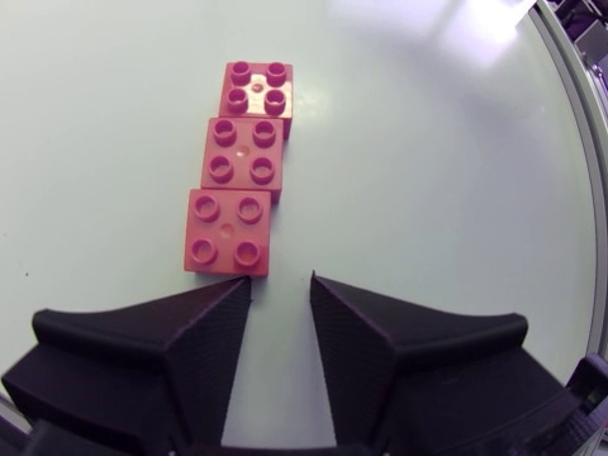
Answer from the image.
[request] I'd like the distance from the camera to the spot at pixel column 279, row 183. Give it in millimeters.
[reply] The depth is 108mm.
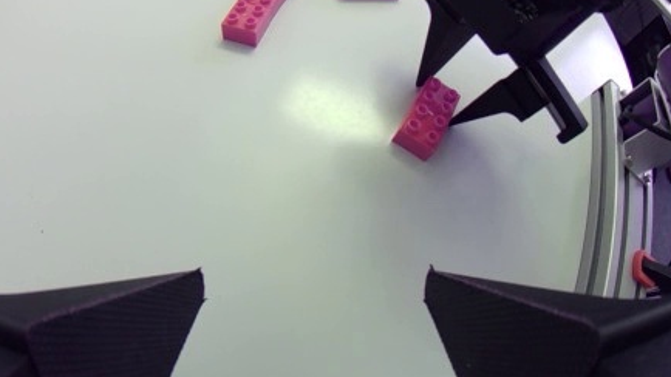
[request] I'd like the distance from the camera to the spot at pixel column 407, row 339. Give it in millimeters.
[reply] The depth is 221mm.
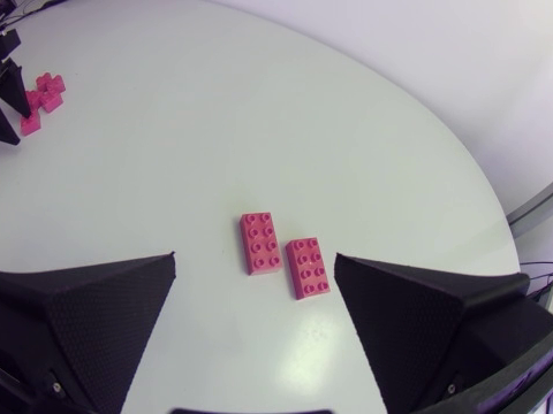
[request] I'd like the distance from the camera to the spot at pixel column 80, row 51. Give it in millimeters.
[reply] The depth is 357mm.
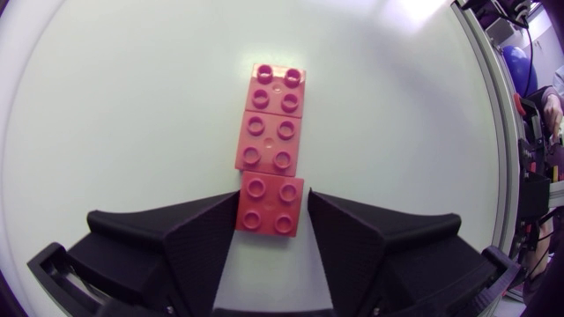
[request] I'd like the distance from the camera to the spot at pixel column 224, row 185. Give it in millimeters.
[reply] The depth is 116mm.
